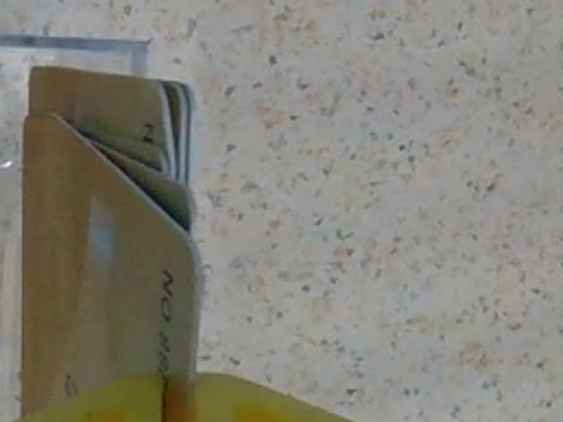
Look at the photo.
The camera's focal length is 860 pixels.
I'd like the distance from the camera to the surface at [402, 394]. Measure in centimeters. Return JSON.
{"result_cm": 27.2}

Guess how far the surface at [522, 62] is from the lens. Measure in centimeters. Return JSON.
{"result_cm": 26.7}

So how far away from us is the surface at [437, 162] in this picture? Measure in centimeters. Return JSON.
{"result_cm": 26.1}

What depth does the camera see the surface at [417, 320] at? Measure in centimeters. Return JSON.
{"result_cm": 26.9}

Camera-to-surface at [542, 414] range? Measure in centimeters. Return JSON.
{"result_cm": 29.6}

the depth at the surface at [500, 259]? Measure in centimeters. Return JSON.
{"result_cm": 27.7}

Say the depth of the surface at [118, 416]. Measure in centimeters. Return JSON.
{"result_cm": 8.1}

